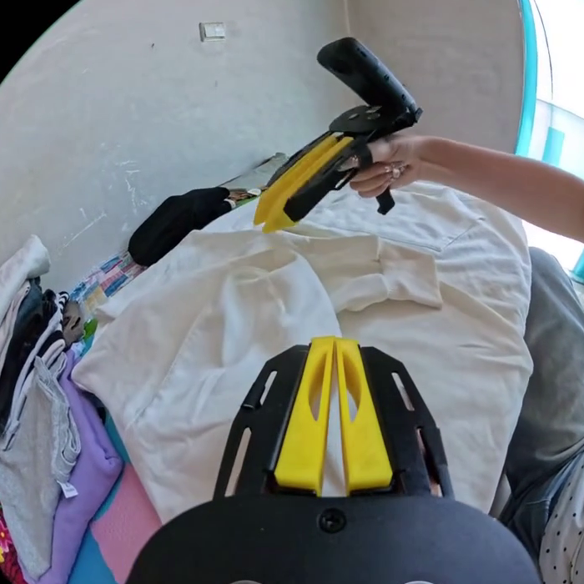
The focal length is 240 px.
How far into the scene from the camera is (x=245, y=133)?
95.3 cm

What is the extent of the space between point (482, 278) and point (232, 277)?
0.32 m

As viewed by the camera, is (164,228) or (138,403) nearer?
(138,403)

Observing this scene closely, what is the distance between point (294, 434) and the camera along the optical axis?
0.07 meters

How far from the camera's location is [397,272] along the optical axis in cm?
24.4

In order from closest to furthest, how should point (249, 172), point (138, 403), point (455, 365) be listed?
point (455, 365) < point (138, 403) < point (249, 172)

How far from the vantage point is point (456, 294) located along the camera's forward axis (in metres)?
0.22

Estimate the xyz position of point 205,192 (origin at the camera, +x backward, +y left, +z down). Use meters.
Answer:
(-0.606, 0.239, -0.273)

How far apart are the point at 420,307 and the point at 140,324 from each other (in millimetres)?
337

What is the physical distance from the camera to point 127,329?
0.903 ft

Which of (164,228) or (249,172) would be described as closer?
(164,228)

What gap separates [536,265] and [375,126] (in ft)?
1.15

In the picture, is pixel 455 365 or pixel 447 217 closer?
pixel 455 365

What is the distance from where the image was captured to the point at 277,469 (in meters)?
0.06

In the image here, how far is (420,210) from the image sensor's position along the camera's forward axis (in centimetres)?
40.2

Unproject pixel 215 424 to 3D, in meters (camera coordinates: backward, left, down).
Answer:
(-0.165, 0.065, 0.101)

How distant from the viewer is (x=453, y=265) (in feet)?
0.88

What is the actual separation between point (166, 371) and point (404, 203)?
1.642 feet

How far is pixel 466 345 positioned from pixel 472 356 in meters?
0.01

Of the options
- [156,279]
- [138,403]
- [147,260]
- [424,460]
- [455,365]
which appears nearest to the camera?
[424,460]

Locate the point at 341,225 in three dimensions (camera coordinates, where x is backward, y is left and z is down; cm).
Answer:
(-41.3, -8.5, -12.1)

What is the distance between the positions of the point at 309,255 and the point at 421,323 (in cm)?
17.5

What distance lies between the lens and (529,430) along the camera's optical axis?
0.689 ft
